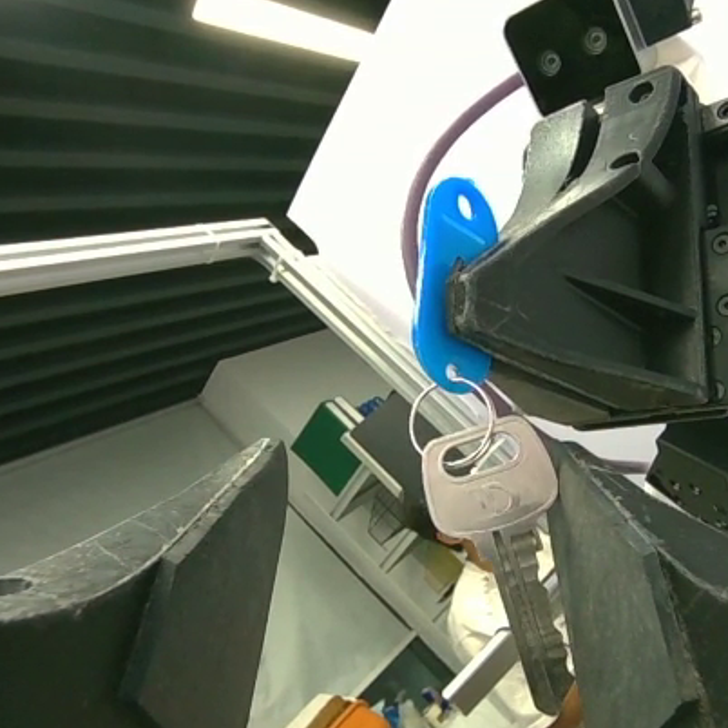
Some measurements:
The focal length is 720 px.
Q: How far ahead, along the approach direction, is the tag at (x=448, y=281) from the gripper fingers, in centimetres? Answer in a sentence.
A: Only counting the approach direction, the tag at (x=448, y=281) is forward of the fingertip plane by 3.0 cm.
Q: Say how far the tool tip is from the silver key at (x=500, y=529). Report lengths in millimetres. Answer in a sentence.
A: The silver key at (x=500, y=529) lies roughly 24 mm from the fingertips.
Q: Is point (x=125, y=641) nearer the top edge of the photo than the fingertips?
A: No.
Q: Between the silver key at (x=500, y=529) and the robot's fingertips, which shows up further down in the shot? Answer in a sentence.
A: The silver key at (x=500, y=529) is further down in the shot.
